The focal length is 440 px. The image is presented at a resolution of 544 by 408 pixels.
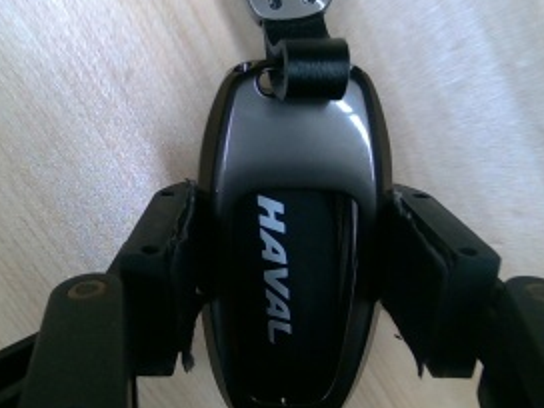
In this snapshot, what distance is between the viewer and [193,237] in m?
0.09

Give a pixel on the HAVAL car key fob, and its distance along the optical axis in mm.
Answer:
(291,263), 88 mm

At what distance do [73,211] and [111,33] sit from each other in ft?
0.16

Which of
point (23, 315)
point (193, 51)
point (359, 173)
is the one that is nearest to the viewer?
point (359, 173)

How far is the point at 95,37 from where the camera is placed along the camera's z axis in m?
0.11

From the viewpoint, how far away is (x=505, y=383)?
2.58 inches

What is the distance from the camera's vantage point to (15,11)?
0.10m

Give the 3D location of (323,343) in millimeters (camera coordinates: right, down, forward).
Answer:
(11, 29, 92)

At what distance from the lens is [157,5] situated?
106 millimetres

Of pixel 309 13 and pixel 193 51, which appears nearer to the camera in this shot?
pixel 309 13

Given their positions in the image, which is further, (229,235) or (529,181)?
(529,181)

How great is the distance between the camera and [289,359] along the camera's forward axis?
0.305 feet

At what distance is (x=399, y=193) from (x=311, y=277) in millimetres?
26

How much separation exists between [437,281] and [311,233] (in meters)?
0.03

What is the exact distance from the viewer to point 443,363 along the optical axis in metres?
0.08

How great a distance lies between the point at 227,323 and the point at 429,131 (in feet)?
0.24

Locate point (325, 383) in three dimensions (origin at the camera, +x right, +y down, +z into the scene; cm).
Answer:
(1.1, 3.8, 9.4)

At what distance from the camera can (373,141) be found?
3.31 inches
